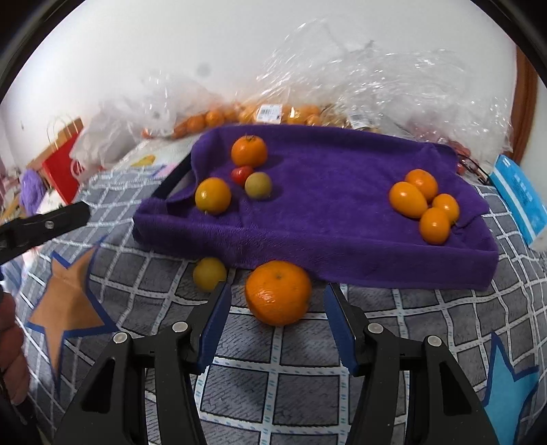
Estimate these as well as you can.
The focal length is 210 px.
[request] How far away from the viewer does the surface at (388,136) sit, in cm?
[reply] Roughly 24.3 cm from the viewpoint.
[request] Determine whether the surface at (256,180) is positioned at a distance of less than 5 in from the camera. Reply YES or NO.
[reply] NO.
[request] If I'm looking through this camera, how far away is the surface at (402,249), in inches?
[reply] That's 4.7 in.
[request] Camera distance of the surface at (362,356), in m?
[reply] It's about 0.063 m away.
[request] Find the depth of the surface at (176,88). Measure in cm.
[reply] Close to 25.6 cm.
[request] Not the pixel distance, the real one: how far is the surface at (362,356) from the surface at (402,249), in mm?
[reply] About 82 mm, straight-line.
